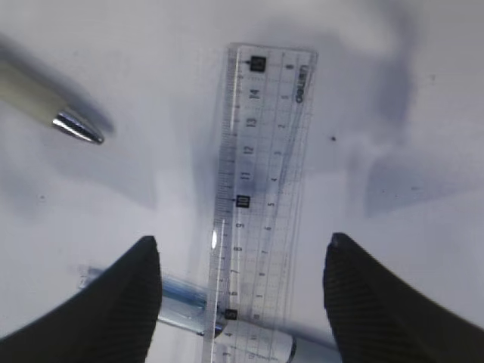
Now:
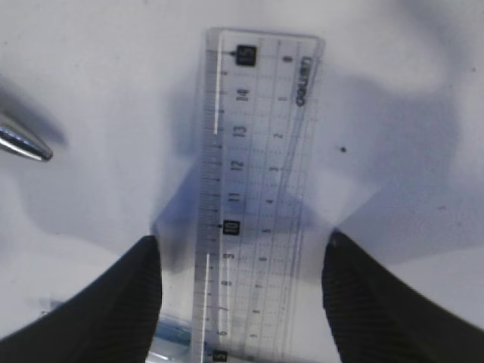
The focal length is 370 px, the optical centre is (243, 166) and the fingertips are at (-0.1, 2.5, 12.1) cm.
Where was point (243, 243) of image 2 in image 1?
[252, 214]
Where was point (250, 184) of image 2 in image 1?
[259, 165]
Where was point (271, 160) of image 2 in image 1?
[275, 146]
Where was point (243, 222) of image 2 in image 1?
[253, 197]
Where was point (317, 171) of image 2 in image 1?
[312, 155]
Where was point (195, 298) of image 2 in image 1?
[211, 261]
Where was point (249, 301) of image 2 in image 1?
[256, 265]
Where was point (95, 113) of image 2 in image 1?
[139, 107]
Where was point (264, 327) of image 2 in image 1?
[268, 288]
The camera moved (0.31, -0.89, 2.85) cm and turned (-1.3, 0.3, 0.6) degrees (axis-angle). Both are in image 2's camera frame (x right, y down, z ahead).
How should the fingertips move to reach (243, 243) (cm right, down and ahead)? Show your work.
In image 1: (252, 214)
Lens distortion: small
Corrected for the turn = (252, 214) rotated by (1.3, -0.3, -0.6) degrees = (250, 205)
Disparity in y = 205 - 243 = -38 px
Pixels from centre = 205 - 166 = 39 px
Depth = (focal length × move down - pixels from centre × move ahead) / disparity = (370 × (-0.89) - 39 × 2.85) / (-38) = (-329.3 - 111.15) / (-38) = -440.45 / (-38) = 11.6 cm
Right of the camera = (x - centre x) × depth / focal length = (243 - 243) × 11.6 / 370 = 0.0 cm
Down from the camera = (y - centre y) × depth / focal length = (243 - 166) × 11.6 / 370 = 2.4 cm
Offset = (right, down, depth) - fingertips = (0.0, 2.4, 11.6) - (-0.1, 2.5, 12.1) = (0.1, -0.1, -0.5) cm
Would the fingertips close on that exact spot? yes
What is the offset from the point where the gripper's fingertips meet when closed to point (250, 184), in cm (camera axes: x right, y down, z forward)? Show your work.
In image 1: (259, 165)
Lens distortion: small
Corrected for the turn = (259, 165) rotated by (1.3, -0.3, -0.6) degrees = (257, 156)
Disparity in y = 156 - 184 = -28 px
Pixels from centre = 156 - 166 = -10 px
Depth = (focal length × move down - pixels from centre × move ahead) / disparity = (370 × (-0.89) - (-10) × 2.85) / (-28) = (-329.3 - (-28.5)) / (-28) = -300.8 / (-28) = 10.7 cm
Right of the camera = (x - centre x) × depth / focal length = (250 - 243) × 10.7 / 370 = 0.2 cm
Down from the camera = (y - centre y) × depth / focal length = (184 - 166) × 10.7 / 370 = 0.5 cm
Offset = (right, down, depth) - fingertips = (0.2, 0.5, 10.7) - (-0.1, 2.5, 12.1) = (0.3, -2.0, -1.4) cm
Would the fingertips close on that exact spot? no
